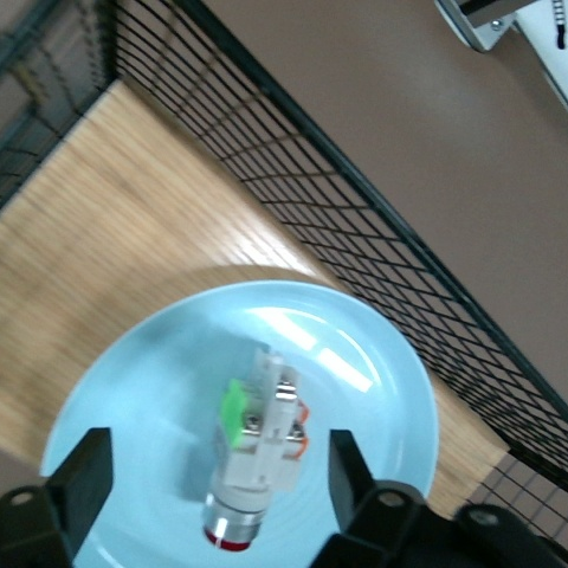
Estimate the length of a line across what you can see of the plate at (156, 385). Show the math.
Real span ≈ 17.2 cm
Edges: (55, 424), (437, 424)
Span in pixels = 437 - 55 = 382 px
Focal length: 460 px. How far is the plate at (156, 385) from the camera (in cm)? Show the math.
Distance from the camera = focal length × real span / span in pixels = 460 × 17.2 / 382 = 20.7 cm
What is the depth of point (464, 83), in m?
0.380
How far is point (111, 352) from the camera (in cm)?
18.1
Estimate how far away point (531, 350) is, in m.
0.457
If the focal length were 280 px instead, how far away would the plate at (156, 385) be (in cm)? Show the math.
Distance from the camera = focal length × real span / span in pixels = 280 × 17.2 / 382 = 12.6 cm
